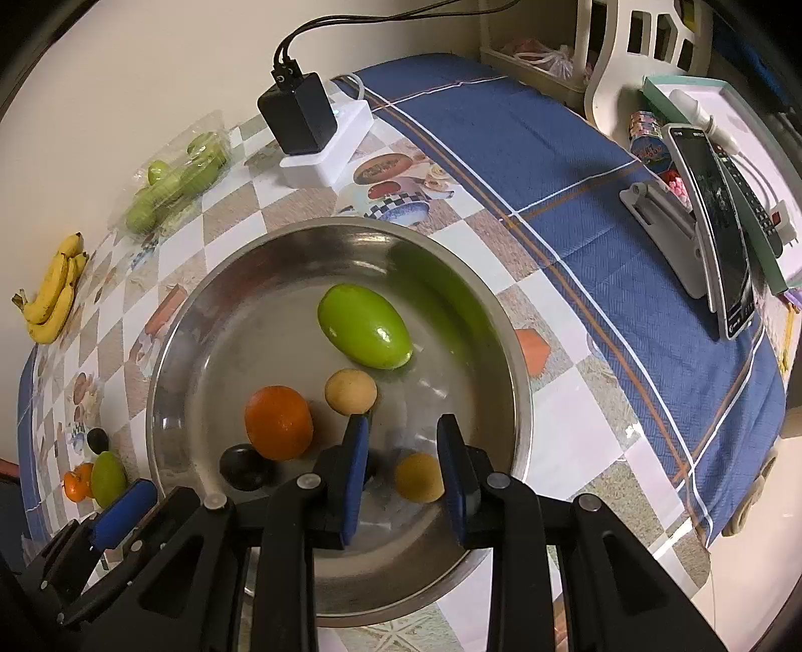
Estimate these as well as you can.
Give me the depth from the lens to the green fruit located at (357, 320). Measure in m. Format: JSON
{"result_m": 0.15}
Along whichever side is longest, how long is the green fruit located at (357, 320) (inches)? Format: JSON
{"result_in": 2}
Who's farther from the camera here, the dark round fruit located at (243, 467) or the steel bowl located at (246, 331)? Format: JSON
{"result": "steel bowl"}
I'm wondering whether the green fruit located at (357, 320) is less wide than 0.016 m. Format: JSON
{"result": false}
